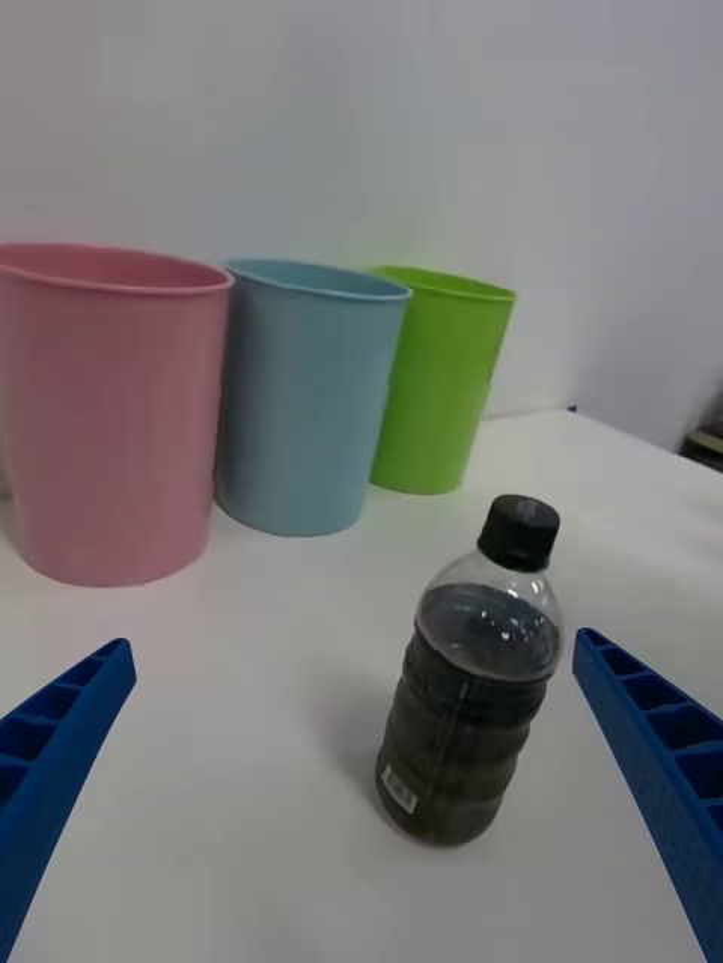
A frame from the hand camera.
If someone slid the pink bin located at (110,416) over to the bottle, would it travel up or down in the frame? down
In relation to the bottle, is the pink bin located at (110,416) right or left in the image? left
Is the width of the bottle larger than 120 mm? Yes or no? no
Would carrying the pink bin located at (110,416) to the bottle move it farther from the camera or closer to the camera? closer
